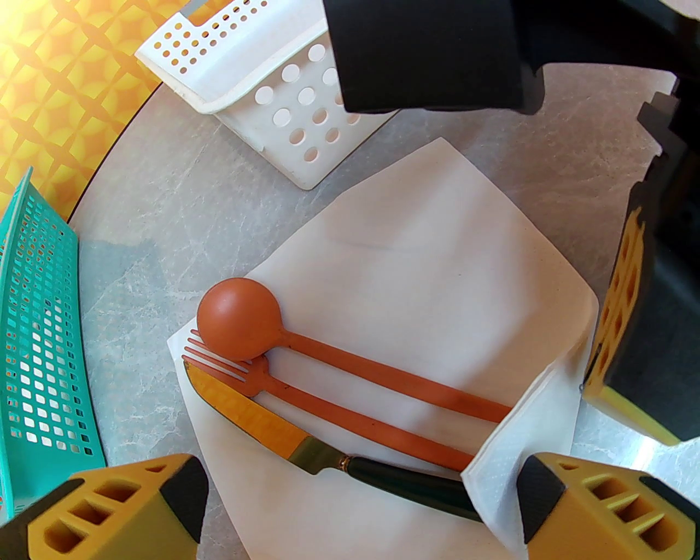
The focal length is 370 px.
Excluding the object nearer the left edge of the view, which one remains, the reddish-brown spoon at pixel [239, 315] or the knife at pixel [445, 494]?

the knife

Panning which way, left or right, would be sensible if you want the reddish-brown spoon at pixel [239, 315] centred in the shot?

left

